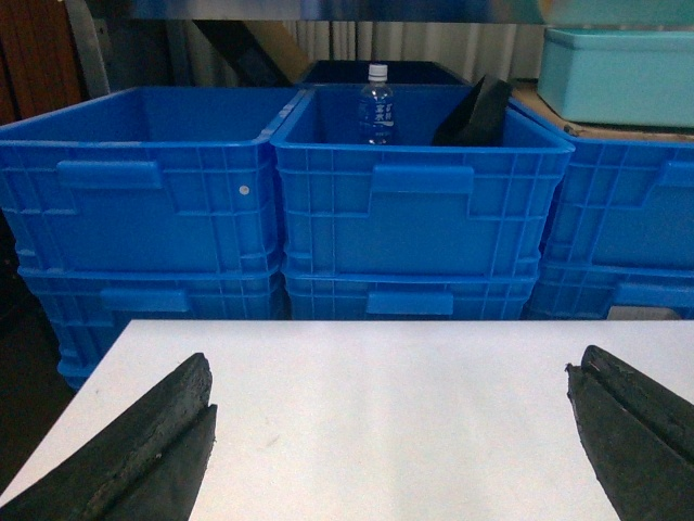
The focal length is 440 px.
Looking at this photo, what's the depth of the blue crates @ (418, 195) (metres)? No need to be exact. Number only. 0.47
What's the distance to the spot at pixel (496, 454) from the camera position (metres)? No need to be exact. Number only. 0.38
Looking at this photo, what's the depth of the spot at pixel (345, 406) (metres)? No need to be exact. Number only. 0.42
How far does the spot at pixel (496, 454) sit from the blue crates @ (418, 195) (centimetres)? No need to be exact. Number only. 26
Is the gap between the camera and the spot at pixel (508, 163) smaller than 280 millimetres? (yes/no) No.
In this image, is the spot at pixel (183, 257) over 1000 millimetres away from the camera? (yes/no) No.
